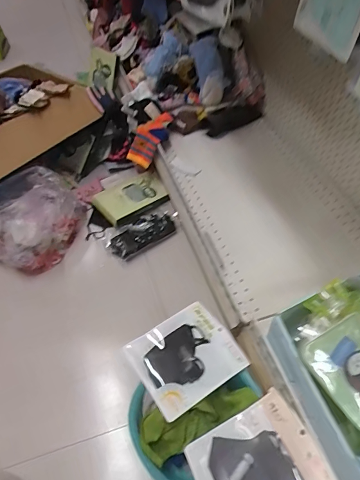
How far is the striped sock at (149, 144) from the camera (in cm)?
107.4
